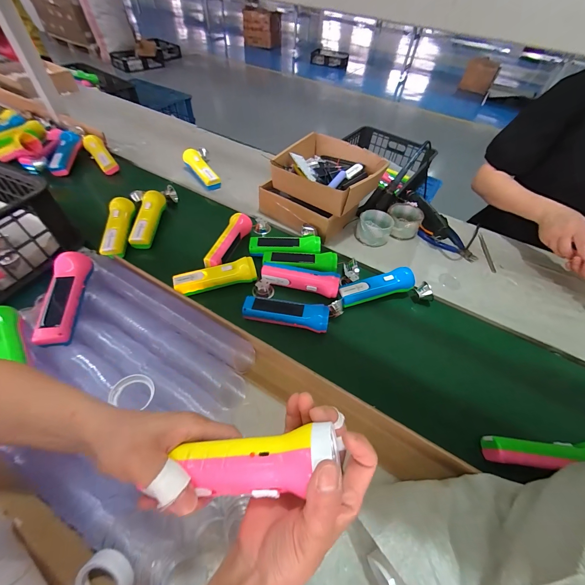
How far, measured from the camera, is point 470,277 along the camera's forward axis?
62.6cm

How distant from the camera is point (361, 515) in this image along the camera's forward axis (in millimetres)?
302

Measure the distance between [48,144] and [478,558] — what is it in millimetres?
1253

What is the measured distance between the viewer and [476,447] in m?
0.409

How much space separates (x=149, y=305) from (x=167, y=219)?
1.072 feet

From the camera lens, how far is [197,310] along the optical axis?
0.463m

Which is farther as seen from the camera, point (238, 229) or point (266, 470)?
point (238, 229)

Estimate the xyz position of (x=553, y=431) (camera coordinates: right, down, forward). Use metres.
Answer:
(0.397, 0.212, 0.416)

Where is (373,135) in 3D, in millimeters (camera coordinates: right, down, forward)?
(434, -840, 1465)

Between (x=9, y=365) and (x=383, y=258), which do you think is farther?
(x=383, y=258)

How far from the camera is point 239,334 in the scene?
0.439m

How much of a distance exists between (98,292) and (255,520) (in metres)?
0.453

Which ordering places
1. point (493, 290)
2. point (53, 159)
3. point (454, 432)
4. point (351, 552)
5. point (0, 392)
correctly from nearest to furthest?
point (0, 392)
point (351, 552)
point (454, 432)
point (493, 290)
point (53, 159)

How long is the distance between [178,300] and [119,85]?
1.904 metres

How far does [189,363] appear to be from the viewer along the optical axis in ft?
1.398

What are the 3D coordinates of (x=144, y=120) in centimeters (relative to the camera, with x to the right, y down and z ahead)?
(-58.9, -68.7, 108.9)

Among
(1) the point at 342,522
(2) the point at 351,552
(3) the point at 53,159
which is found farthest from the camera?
(3) the point at 53,159

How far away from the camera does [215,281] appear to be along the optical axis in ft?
1.753

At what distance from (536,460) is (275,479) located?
0.386 metres

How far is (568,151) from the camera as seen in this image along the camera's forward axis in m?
0.675

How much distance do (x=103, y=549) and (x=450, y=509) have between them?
0.378 meters

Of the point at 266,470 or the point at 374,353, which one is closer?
the point at 266,470

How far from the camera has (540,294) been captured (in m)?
0.619
